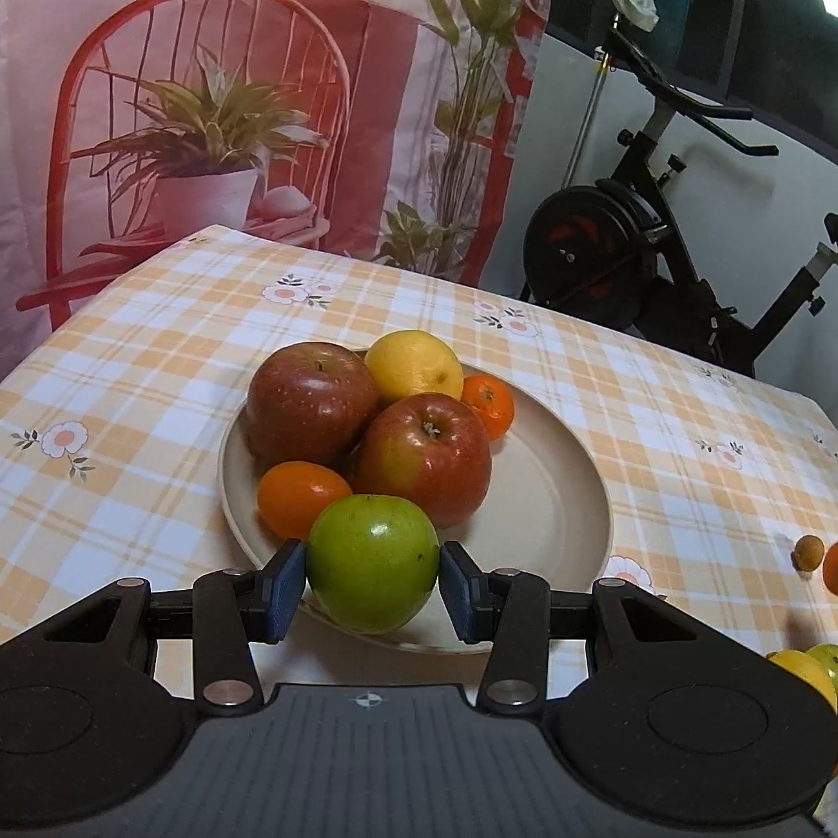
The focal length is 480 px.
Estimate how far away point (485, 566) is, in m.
0.219
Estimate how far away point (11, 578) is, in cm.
17.1
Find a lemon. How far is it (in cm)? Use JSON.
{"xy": [410, 361], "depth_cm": 24.3}
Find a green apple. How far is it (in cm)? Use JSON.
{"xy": [374, 548], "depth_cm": 13.8}
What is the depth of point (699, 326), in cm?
101.9
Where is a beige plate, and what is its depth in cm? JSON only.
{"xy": [542, 519], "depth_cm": 24.5}
